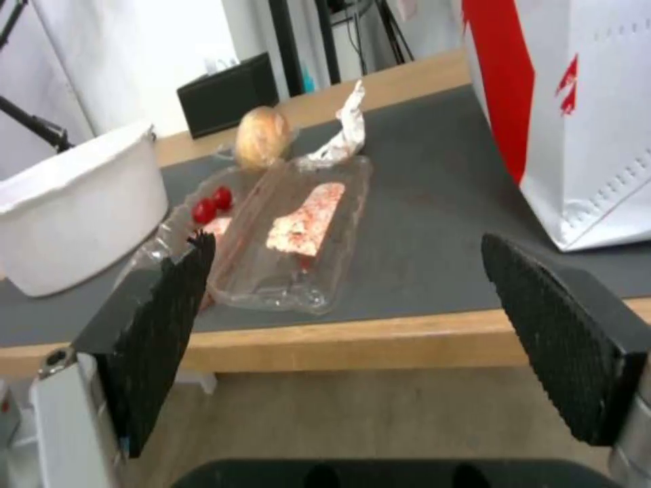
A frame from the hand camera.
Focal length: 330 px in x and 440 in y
the spot at pixel 513,270 camera range (cm) ... 10.8
the wrapped beige ball at 262,136 camera range (cm) ... 47.2
the white-and-red takeout bag at 583,102 camera range (cm) ... 18.1
the crumpled white tissue at 343,132 camera range (cm) ... 47.7
the spot at pixel 154,218 camera range (cm) ... 44.0
